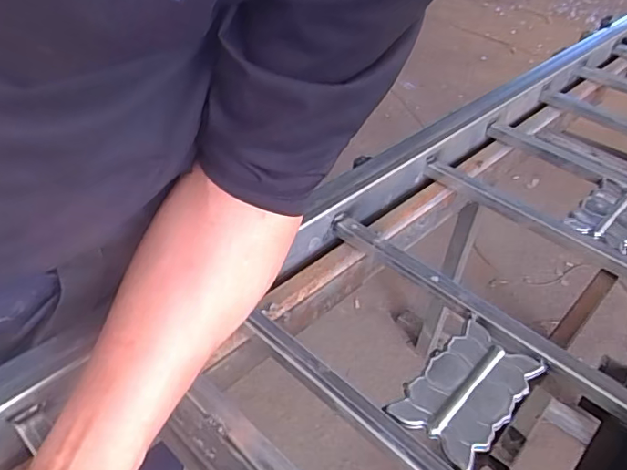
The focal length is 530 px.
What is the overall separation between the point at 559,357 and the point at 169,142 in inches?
15.50

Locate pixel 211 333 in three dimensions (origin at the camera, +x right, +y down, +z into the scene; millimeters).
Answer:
(-68, 67, 365)

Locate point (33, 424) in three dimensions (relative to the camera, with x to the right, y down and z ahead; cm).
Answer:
(-20.8, 14.1, 41.2)

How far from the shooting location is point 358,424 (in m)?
0.42

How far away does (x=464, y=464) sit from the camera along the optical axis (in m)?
0.40

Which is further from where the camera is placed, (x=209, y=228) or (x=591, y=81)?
(x=591, y=81)

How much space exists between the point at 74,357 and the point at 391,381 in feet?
3.88

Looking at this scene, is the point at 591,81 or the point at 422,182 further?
the point at 591,81

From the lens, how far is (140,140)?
305 mm

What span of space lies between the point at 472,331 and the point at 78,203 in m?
0.35

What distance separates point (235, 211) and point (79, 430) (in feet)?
0.54

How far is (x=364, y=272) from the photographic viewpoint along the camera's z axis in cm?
64.4

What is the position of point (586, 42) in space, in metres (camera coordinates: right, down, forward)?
(0.558, -0.394, 1.058)

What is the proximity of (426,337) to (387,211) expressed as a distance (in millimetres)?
951

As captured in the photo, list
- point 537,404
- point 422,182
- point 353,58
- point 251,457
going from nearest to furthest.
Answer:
1. point 353,58
2. point 251,457
3. point 537,404
4. point 422,182

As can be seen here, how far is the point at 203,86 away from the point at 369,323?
55.15 inches

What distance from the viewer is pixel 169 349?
34.9 centimetres

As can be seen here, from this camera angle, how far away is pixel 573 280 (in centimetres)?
180.3

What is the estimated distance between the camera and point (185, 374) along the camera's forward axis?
1.176 ft

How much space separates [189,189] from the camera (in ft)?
1.25

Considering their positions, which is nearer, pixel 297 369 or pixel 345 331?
pixel 297 369

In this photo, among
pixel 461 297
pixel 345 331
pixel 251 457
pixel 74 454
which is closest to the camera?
pixel 74 454

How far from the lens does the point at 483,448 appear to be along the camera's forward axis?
0.42m
